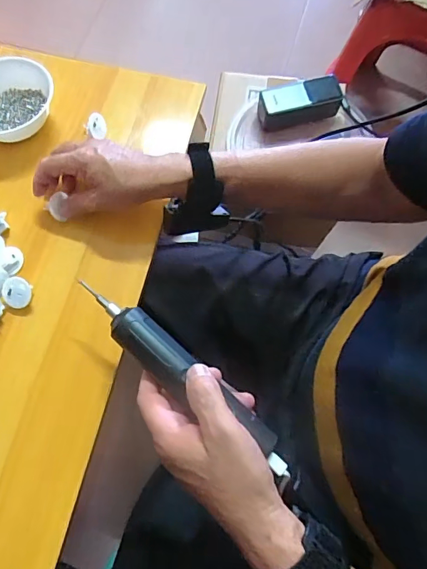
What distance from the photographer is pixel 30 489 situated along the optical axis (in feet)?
1.33

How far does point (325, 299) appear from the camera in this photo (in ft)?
1.65

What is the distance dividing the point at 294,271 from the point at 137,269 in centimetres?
18.4

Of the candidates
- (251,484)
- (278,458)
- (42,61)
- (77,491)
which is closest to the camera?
(251,484)

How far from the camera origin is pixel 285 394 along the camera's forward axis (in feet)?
1.61

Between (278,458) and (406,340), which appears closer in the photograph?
(406,340)

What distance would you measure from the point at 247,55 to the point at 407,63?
64.9 centimetres

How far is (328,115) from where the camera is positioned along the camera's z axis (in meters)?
0.73

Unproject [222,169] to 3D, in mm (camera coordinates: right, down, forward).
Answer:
(7, -116, 418)

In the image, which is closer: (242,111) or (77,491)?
(77,491)

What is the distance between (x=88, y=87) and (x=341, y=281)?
1.316 feet

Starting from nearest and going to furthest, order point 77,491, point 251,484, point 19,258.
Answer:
point 251,484, point 77,491, point 19,258

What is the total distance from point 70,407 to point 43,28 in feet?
6.48

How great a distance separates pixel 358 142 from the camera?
1.378 feet

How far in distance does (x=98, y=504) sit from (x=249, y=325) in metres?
0.58

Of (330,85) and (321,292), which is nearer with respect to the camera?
(321,292)

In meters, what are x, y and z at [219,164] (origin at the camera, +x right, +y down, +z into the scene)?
(0.004, -0.122, 0.418)

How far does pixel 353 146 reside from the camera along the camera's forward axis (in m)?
0.42

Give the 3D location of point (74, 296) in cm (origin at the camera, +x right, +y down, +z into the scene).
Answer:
(-15.1, 1.0, 45.0)

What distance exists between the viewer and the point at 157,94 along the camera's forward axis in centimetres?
54.4

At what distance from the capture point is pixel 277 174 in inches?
16.77

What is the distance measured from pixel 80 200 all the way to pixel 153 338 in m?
0.17

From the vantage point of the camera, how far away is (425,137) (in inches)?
14.34
